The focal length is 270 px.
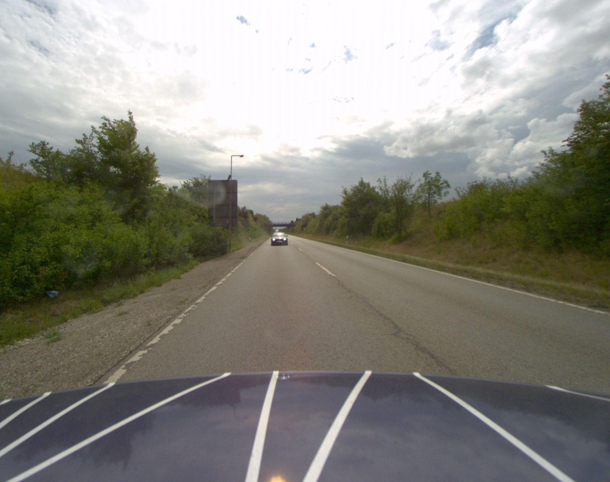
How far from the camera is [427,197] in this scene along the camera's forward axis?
25.5m

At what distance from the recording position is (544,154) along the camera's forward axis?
12113mm

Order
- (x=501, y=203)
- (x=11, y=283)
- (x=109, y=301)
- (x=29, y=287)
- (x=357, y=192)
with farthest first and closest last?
1. (x=357, y=192)
2. (x=501, y=203)
3. (x=109, y=301)
4. (x=29, y=287)
5. (x=11, y=283)

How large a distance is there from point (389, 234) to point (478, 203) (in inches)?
372

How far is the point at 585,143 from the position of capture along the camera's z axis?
10.9 meters

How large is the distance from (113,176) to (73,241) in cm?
1145

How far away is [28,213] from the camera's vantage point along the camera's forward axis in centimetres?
614

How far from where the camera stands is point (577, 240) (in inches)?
410

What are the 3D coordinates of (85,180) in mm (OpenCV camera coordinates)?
(-10823, -2966, 12225)

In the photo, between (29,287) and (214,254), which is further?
(214,254)

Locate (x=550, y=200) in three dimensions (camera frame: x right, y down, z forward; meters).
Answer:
(9.07, -1.55, 11.29)

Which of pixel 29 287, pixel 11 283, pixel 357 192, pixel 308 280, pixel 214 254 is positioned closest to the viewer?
pixel 11 283

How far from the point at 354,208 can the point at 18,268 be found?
3381 cm

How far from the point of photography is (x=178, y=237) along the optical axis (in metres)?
15.5

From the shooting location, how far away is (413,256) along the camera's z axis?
18.4 m

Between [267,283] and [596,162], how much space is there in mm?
11472

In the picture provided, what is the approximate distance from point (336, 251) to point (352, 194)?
17.7 meters

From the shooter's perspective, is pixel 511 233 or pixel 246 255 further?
pixel 246 255

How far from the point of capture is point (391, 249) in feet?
73.6

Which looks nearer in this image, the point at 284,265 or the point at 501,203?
the point at 284,265

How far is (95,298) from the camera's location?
7091 mm

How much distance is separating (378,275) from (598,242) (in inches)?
279

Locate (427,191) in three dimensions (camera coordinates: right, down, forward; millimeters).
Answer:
(10361, -4266, 24835)
